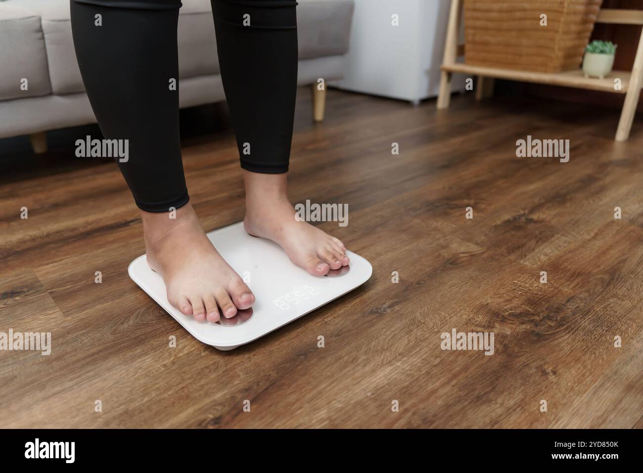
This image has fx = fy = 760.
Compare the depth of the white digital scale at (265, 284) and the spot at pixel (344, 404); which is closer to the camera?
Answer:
spot at pixel (344, 404)
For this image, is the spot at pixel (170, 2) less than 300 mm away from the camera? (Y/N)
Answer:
N.
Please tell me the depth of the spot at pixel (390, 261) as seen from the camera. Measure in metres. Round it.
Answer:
1.11
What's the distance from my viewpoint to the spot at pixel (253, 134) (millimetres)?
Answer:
1042
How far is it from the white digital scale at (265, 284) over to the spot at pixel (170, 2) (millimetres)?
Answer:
373
